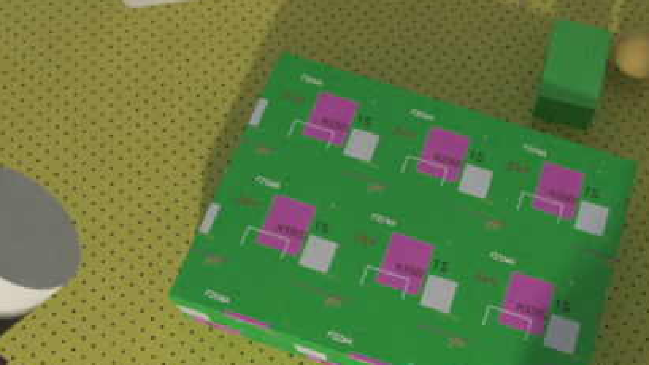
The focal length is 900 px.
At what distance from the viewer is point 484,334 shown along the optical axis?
1.848 ft

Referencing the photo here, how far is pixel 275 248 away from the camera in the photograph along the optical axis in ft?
1.95

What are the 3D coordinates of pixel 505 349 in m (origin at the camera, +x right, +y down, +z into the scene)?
(0.113, 0.105, 0.559)

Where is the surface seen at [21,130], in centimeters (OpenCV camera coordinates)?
(-22.3, -3.9, 70.1)

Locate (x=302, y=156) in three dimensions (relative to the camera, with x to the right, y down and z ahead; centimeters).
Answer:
(-1.4, -1.8, 61.6)

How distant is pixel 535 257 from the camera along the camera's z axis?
58.0cm

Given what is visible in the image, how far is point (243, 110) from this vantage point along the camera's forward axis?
27.47 inches

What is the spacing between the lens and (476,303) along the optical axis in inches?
22.47

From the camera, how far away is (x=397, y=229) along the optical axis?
0.59m

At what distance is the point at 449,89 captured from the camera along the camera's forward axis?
0.69m

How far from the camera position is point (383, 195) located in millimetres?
602

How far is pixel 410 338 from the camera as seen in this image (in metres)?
0.56
